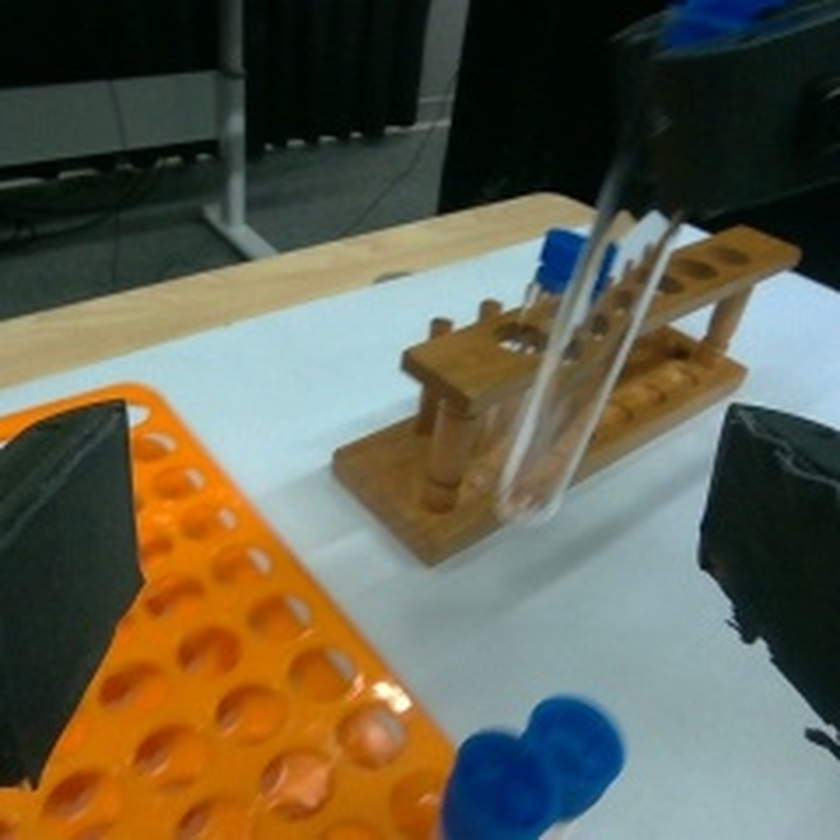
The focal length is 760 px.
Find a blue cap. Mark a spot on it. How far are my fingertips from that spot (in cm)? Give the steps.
Where the fingertips would meet: at (414, 471), depth ≈ 11.4 cm
Blue cap: at (502, 796), depth ≈ 11.0 cm
Ahead = object depth − fingertip depth = 11.0 − 11.4 = -0.4 cm
Right of the fingertips ≈ 1.3 cm
Down from the fingertips ≈ 4.7 cm
Straight-line distance = √(ahead² + right² + down²) = √((-0.4)² + 1.3² + 4.7²) = 4.9 cm
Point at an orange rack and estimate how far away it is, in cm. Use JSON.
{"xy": [250, 733], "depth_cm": 19.7}
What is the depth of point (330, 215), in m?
2.135
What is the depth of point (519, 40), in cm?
137.0
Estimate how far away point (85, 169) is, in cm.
215.9
